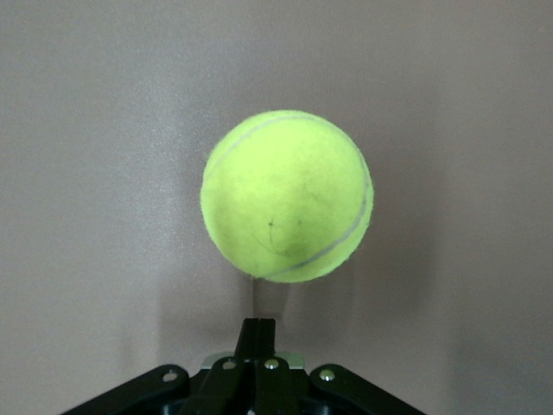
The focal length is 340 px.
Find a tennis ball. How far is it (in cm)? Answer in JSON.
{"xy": [287, 194], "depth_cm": 10.8}
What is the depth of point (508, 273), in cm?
17.3
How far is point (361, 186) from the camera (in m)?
0.119
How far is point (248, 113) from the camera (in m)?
0.159
